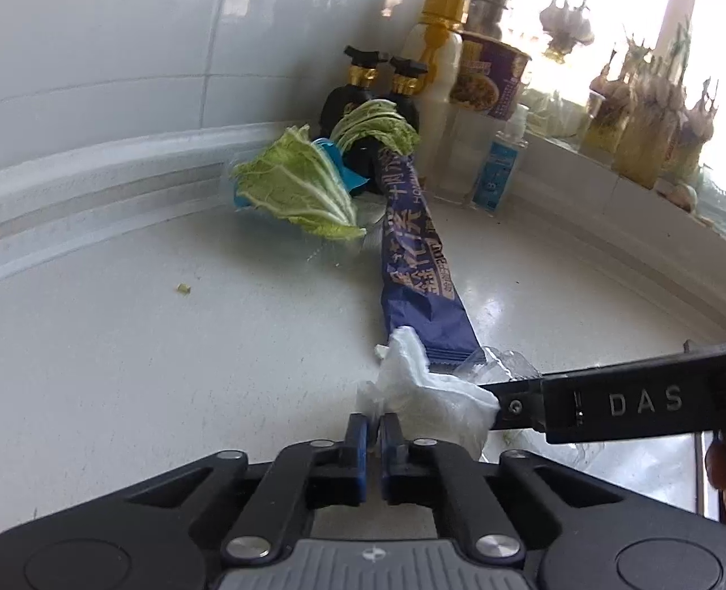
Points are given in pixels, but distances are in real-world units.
d(point column 476, row 405, point column 665, row 131):
39.2 centimetres
point column 446, row 481 camera range:
7.7 centimetres
point column 718, row 199 z-depth:
32.8 centimetres
point column 665, row 131 camera range:
32.6 centimetres
depth at point column 135, row 396:
14.5 centimetres
distance camera to point column 476, row 405:
13.5 centimetres
point column 100, row 337 depth:
16.4 centimetres
